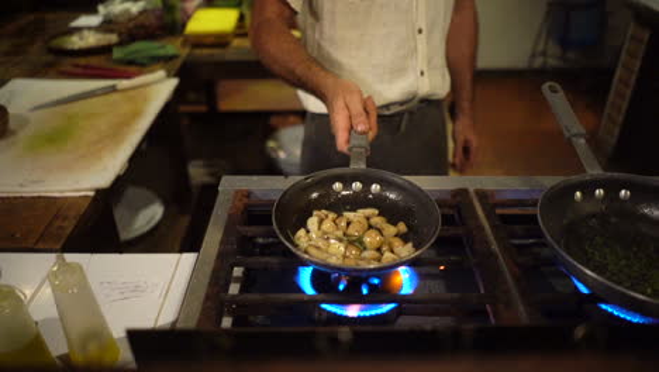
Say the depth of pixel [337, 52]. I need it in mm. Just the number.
1493
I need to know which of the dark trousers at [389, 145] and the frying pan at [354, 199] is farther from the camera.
dark trousers
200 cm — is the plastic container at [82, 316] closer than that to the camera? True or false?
True
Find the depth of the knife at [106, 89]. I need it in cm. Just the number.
184.4
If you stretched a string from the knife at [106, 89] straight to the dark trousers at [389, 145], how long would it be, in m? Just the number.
0.722
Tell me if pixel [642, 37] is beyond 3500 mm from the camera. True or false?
False
